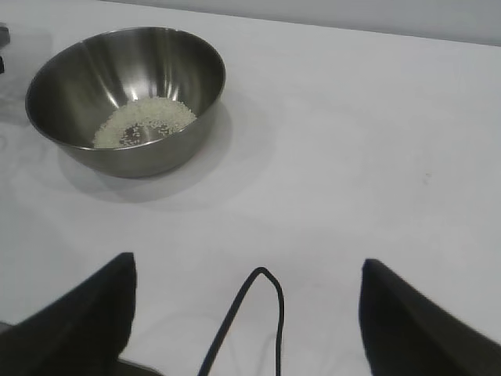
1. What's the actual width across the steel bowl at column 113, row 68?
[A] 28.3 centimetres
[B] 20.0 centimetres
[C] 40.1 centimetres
[B] 20.0 centimetres
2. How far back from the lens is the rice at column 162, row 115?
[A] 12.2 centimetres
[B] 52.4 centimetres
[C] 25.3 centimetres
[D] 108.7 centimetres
[B] 52.4 centimetres
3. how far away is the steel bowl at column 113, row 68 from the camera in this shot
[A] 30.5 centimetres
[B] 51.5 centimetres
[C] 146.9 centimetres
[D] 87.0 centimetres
[B] 51.5 centimetres
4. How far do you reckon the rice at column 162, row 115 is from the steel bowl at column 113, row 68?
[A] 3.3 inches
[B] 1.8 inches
[A] 3.3 inches
